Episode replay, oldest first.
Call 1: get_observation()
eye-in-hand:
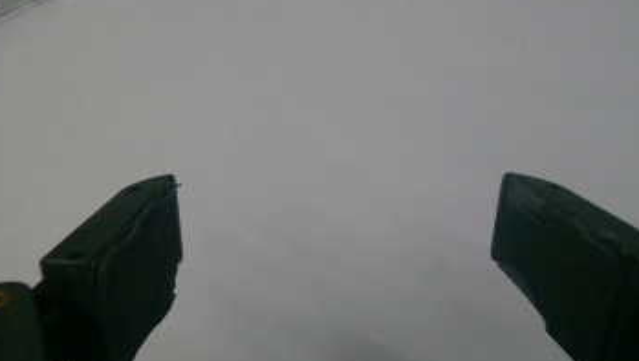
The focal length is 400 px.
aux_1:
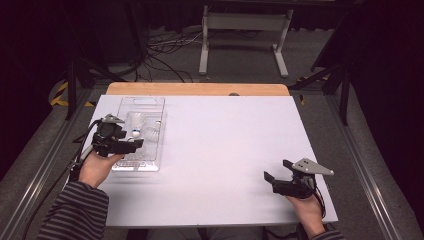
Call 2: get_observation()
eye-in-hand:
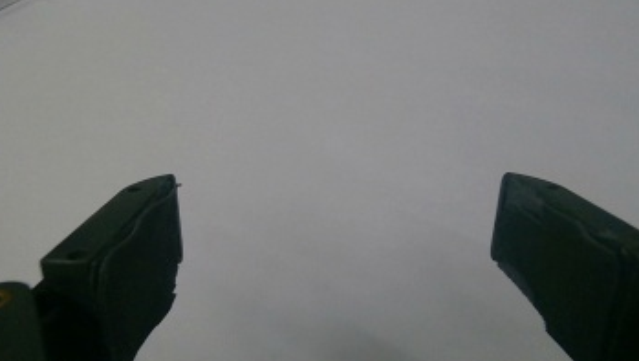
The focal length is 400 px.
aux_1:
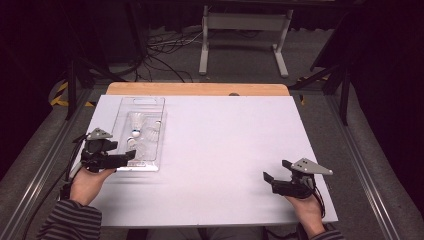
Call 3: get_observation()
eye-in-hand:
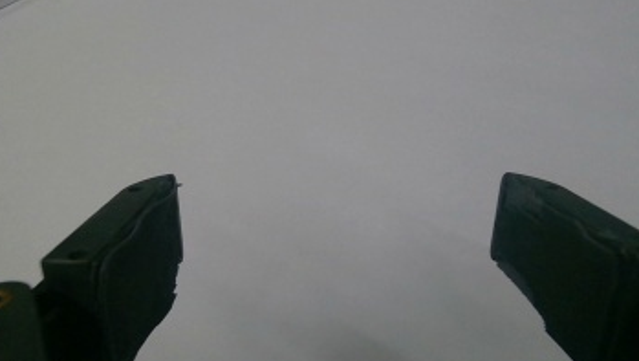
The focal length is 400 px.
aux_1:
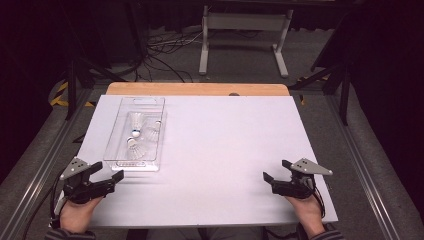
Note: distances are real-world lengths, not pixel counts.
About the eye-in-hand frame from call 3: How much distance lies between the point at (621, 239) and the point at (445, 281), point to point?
Approx. 0.081 metres.
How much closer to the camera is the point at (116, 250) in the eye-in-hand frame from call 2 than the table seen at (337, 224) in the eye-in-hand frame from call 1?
0.097 metres.
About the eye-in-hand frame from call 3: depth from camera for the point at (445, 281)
Approx. 0.145 metres.
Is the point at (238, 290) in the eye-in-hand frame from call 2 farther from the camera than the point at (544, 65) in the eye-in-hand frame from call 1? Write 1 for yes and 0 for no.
0
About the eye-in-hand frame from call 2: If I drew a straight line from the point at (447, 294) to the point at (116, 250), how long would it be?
Approx. 0.112 metres.
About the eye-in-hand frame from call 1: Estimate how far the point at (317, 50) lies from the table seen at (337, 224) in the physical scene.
Approx. 0.129 metres.
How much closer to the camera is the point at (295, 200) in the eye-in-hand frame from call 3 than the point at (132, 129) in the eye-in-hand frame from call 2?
0.034 metres.
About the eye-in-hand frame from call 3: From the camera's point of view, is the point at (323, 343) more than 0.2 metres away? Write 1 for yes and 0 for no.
0
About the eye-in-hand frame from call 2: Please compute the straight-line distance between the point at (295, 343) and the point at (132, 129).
Approx. 0.142 metres.
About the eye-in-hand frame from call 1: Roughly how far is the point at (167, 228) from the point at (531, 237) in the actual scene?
Approx. 0.076 metres.
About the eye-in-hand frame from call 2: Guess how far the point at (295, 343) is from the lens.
Approx. 0.132 metres.
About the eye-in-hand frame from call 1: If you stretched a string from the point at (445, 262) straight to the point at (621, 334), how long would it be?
Approx. 0.084 metres.
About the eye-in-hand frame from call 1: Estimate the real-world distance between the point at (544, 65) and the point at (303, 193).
Approx. 0.158 metres.
